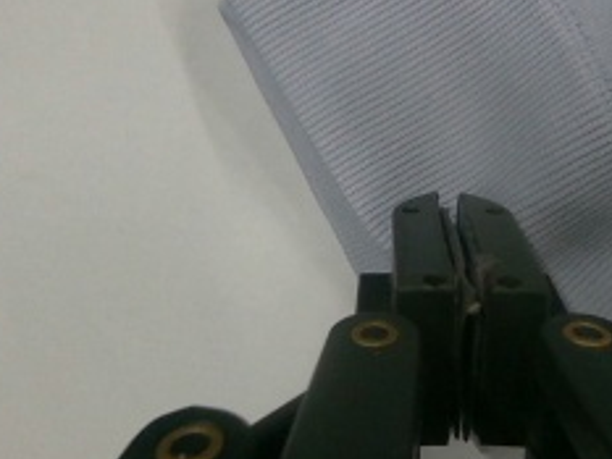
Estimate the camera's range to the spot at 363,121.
3.9 inches.
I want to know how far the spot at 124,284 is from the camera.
5.5 inches.
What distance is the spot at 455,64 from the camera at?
3.7 inches.
